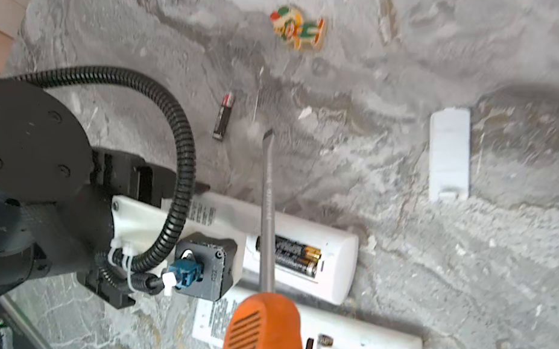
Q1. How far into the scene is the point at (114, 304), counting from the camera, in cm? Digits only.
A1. 27.5

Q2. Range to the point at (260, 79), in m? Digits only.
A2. 0.380

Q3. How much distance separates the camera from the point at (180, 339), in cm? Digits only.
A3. 35.4

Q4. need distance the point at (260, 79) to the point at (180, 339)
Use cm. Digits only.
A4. 23.5

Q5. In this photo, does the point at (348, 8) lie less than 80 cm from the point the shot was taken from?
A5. yes

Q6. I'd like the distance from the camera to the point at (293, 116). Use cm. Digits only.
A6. 35.7

